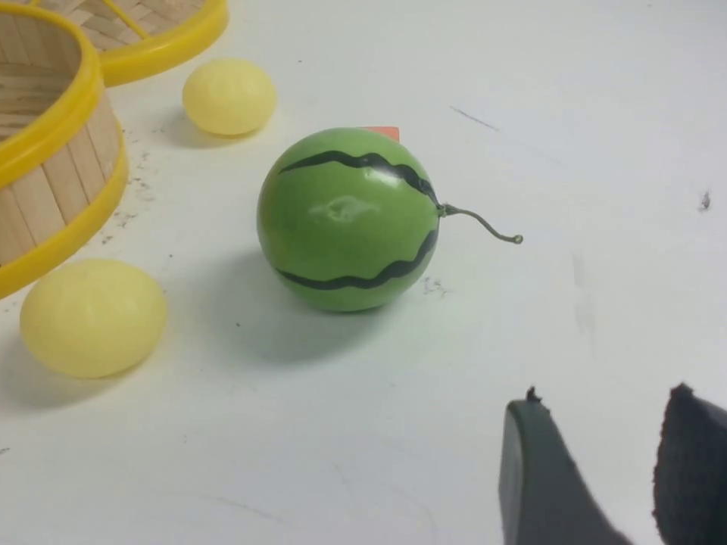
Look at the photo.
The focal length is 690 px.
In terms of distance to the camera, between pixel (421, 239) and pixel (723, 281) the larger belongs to pixel (723, 281).
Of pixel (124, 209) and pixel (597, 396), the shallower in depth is pixel (597, 396).
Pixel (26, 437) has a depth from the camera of 25 centimeters.
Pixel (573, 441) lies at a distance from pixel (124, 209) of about 25 centimeters.
